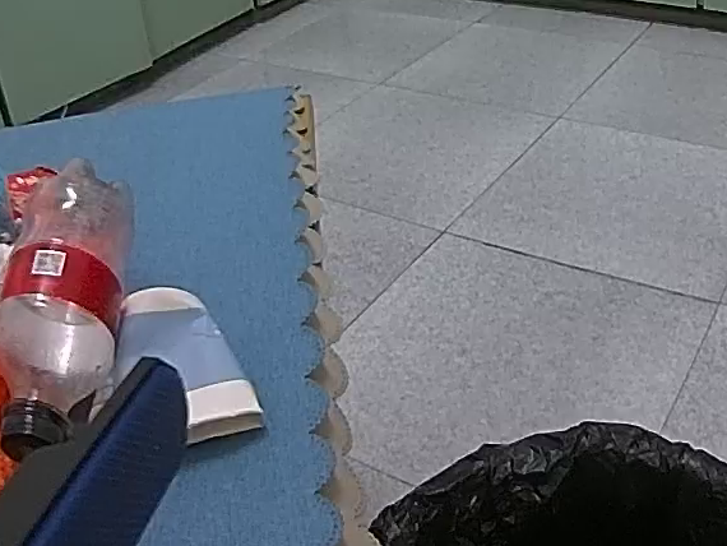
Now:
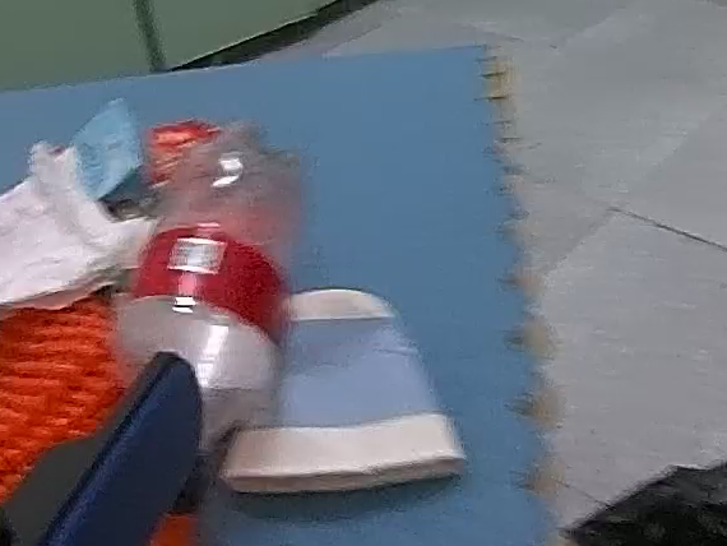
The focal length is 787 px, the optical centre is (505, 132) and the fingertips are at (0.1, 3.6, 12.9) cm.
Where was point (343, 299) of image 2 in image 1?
[165, 295]
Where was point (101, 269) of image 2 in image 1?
out of view
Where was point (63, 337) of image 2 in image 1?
out of view
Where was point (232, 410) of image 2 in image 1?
[85, 387]
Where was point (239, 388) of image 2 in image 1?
[89, 370]
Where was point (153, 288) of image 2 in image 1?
[16, 290]
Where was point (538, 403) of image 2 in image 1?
[326, 371]
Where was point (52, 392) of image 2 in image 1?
out of view
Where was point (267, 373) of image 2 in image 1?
[108, 355]
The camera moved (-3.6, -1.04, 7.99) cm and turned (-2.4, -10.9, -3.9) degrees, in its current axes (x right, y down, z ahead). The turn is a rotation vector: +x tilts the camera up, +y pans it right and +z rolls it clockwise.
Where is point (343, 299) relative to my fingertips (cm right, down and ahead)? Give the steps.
Same point in image 1: (165, 295)
Lens distortion: too large to triangulate
Depth by eye: about 29.7 cm
Right of the camera: about -6.3 cm
Down from the camera: about 6.5 cm
Offset = (right, down, depth) - fingertips = (-6.3, 6.5, 29.7) - (0.1, 3.6, 12.9) = (-6.4, 2.9, 16.8) cm
Would the fingertips close on that exact spot? no
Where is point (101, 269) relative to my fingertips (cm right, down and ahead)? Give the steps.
Same point in image 1: out of view, so can't triangulate
Depth by eye: about 28.5 cm
Right of the camera: about -16.4 cm
Down from the camera: about 5.6 cm
Offset = (right, down, depth) - fingertips = (-16.4, 5.6, 28.5) - (0.1, 3.6, 12.9) = (-16.5, 2.0, 15.6) cm
Would the fingertips close on that exact spot? no
